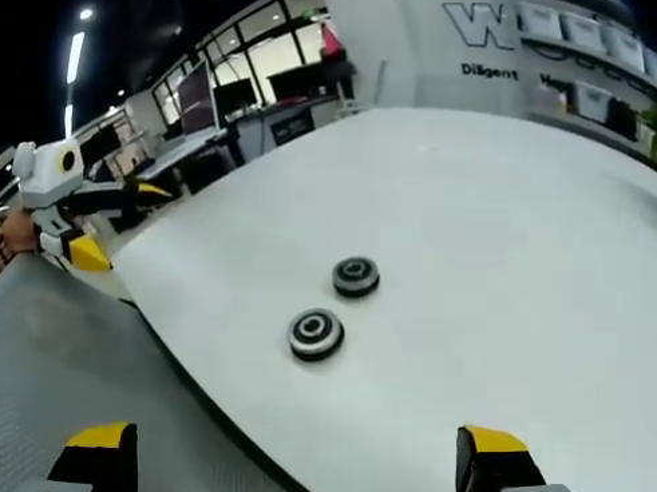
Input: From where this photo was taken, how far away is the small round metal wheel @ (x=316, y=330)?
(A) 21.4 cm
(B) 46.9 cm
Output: A
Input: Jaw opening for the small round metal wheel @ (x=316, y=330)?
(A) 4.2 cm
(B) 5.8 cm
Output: A
